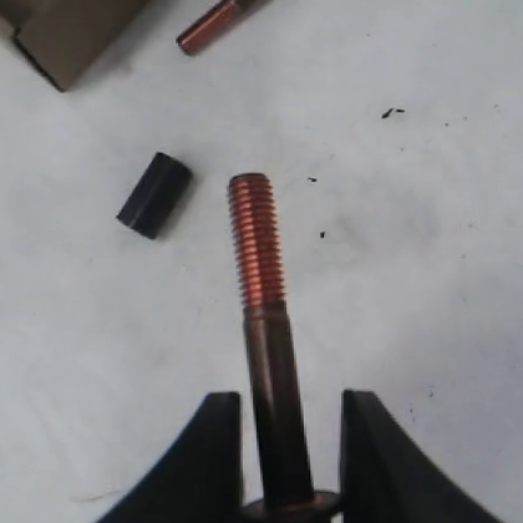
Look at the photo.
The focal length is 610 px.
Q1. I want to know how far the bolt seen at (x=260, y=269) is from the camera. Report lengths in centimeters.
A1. 11.8 centimeters

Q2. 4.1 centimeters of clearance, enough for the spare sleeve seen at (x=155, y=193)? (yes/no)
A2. yes

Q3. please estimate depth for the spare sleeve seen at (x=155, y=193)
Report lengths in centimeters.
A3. 24.3 centimeters

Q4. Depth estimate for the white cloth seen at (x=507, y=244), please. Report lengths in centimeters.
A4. 25.9 centimeters

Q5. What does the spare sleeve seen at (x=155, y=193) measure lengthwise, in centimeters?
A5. 3.3 centimeters

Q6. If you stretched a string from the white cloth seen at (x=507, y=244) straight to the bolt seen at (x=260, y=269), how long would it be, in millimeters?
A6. 172 millimeters

